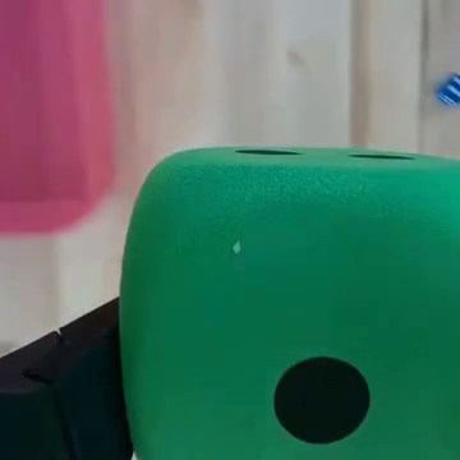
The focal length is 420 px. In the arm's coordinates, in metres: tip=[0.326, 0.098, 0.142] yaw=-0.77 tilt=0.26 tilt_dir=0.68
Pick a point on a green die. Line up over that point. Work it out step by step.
Green die: pixel (327, 307)
Going straight down, the gripper lands at: (324, 299)
Error right in the image ~ -0.006 m
Error up in the image ~ 0.010 m
Image right, in the arm's axes = (cos(yaw), sin(yaw)) = (cos(-0.77), sin(-0.77)) = (0.718, -0.696)
Image up, in the arm's axes = (-sin(yaw), cos(yaw)) = (0.696, 0.718)
Move = error right * image right + error up * image up = -0.006 * (0.718, -0.696) + 0.010 * (0.696, 0.718) = (0.003, 0.011) m
Target = tip + move = (0.326, 0.098) + (0.003, 0.011) = (0.329, 0.109) m
Length of the move = sqrt(0.003**2 + 0.011**2) = 0.011 m
Already lined up (within 0.02 m)? 0.011 < 0.02, so yes
